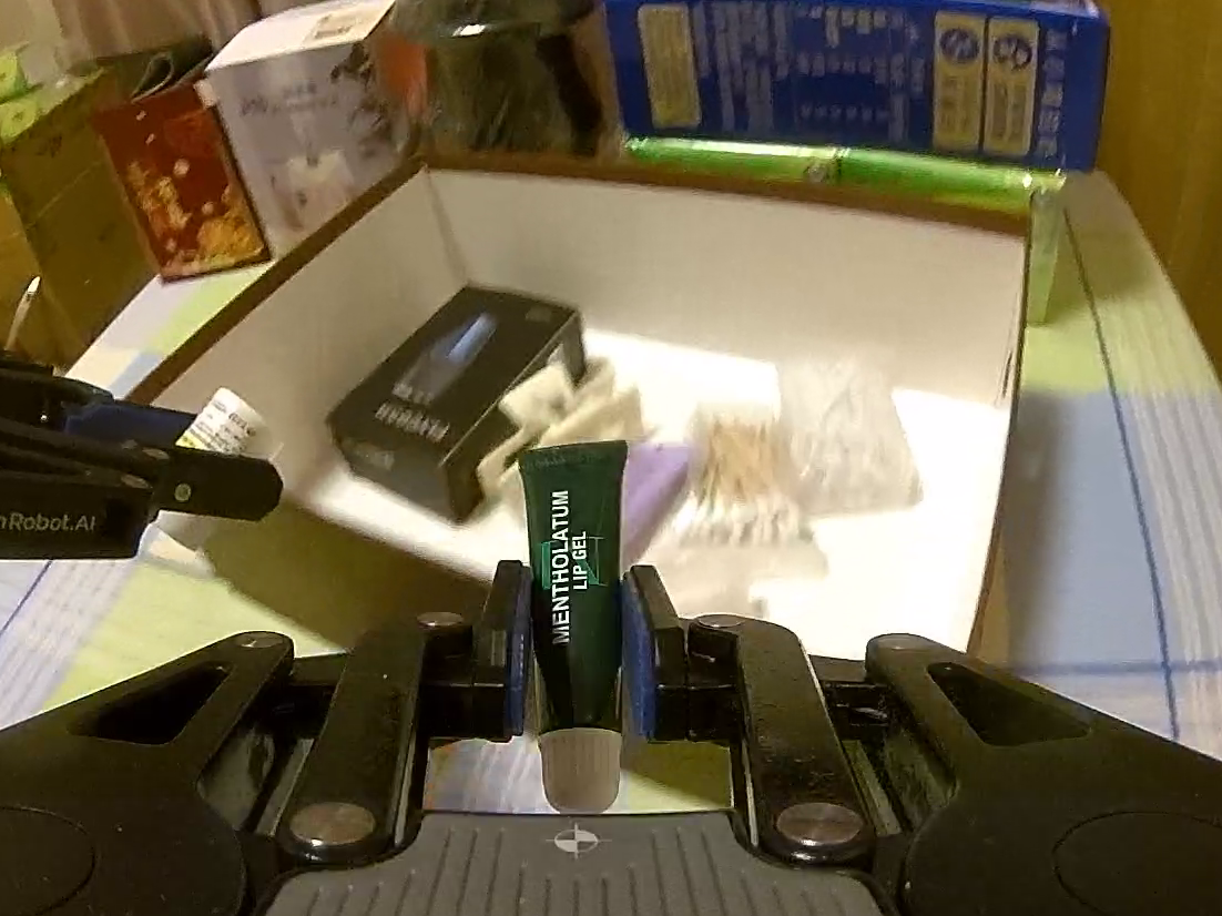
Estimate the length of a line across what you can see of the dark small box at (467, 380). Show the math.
True size ≈ 13.4 cm
Edge pixels: (383, 486), (534, 296)
Size in the image = √((534 − 383)² + (486 − 296)²) = 243 px
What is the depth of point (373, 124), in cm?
52.8
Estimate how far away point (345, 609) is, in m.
0.31
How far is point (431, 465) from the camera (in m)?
0.38
